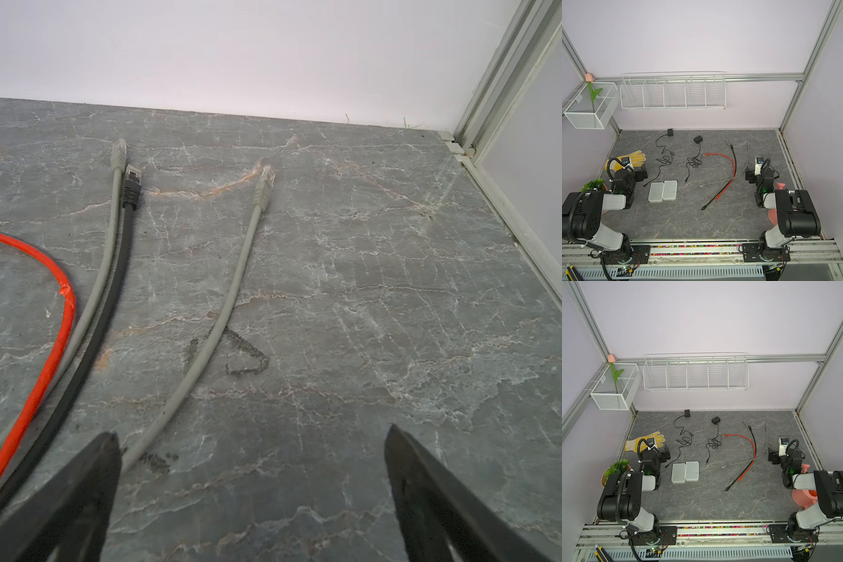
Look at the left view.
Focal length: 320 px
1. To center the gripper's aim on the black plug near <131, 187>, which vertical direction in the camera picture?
Up.
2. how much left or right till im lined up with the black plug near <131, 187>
10 centimeters to the left.
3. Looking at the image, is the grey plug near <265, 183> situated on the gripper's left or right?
Right.
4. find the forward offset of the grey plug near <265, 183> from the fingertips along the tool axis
23 centimeters.
